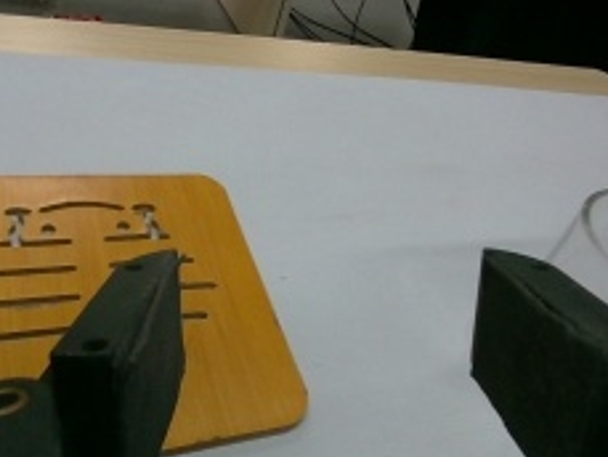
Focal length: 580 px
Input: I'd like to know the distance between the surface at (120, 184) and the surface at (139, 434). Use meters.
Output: 0.214 meters
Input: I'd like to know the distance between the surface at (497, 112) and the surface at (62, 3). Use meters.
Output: 1.725 meters
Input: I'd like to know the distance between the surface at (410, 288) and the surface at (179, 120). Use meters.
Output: 0.160 meters
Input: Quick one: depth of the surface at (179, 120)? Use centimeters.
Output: 33.0 centimeters
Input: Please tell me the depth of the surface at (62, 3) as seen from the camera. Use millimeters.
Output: 1796 millimeters
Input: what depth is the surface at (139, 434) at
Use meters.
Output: 0.074 meters
